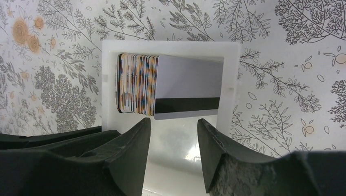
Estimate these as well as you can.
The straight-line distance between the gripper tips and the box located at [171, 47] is 6.1 centimeters.
